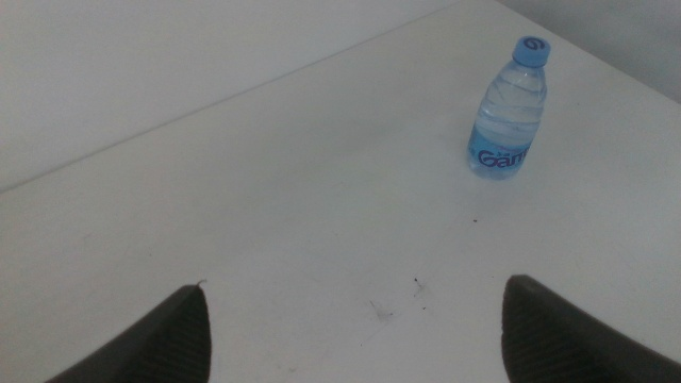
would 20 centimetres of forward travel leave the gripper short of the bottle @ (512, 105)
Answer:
yes
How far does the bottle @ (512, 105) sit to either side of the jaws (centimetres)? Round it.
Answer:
17 centimetres to the right
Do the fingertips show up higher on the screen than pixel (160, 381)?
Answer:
yes
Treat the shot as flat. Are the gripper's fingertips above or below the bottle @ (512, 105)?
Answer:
below
